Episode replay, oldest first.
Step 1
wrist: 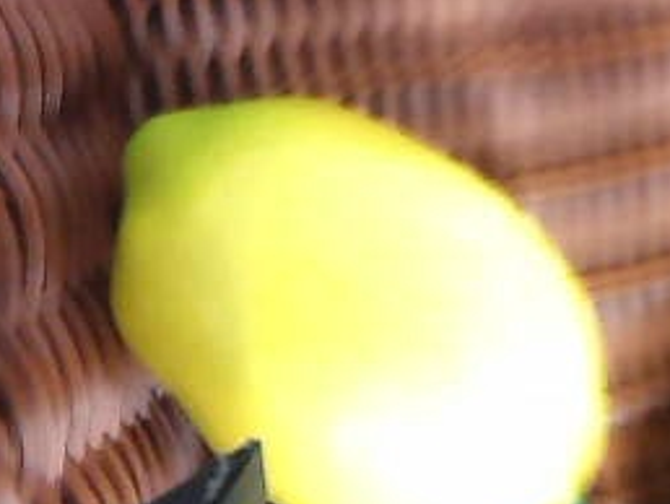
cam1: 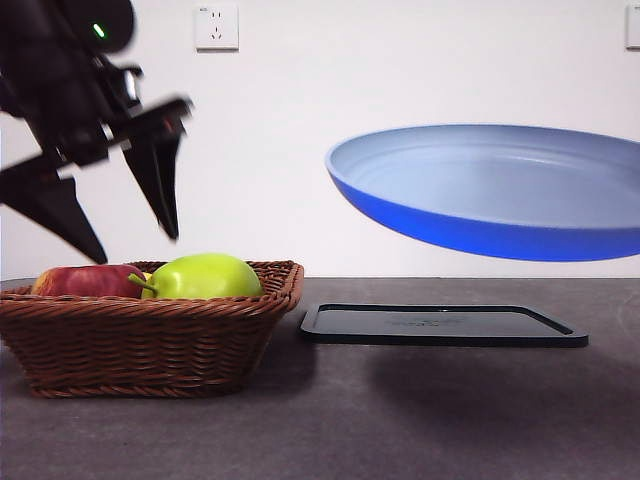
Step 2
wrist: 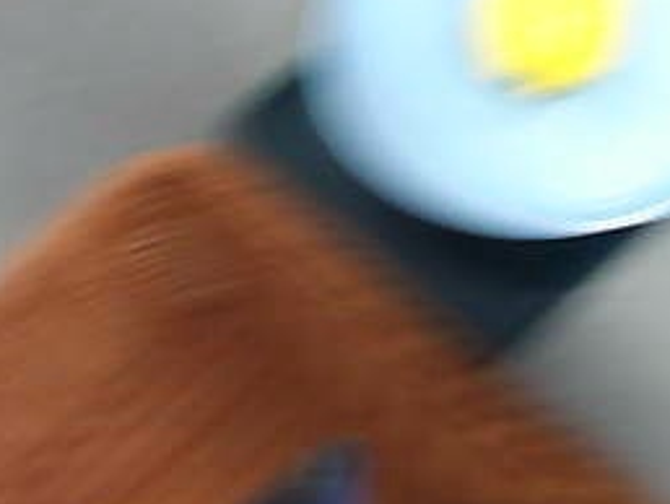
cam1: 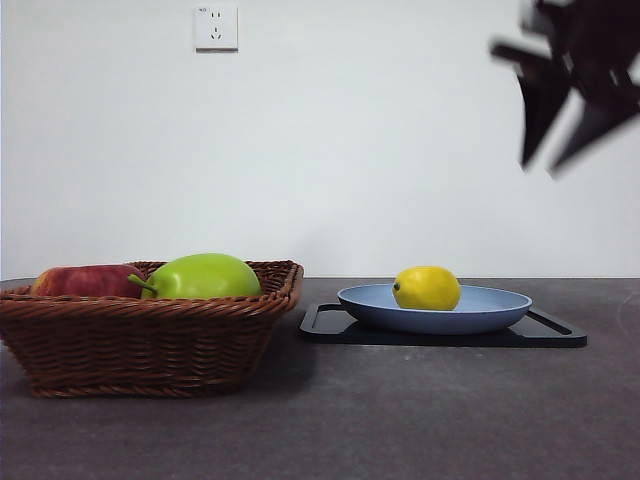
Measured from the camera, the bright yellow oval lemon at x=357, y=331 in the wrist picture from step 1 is 16.0 centimetres away.
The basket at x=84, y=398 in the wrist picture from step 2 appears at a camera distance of 46.9 centimetres.
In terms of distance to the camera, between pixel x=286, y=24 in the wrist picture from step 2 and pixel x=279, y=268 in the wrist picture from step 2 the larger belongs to pixel x=286, y=24 in the wrist picture from step 2.
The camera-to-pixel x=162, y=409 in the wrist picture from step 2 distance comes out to 46.4 centimetres.
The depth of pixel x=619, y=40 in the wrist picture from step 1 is 22.0 centimetres.
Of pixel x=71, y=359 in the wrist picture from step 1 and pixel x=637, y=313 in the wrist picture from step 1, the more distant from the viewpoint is pixel x=637, y=313 in the wrist picture from step 1.
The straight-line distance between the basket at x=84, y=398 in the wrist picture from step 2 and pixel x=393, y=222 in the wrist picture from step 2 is 13.4 centimetres.
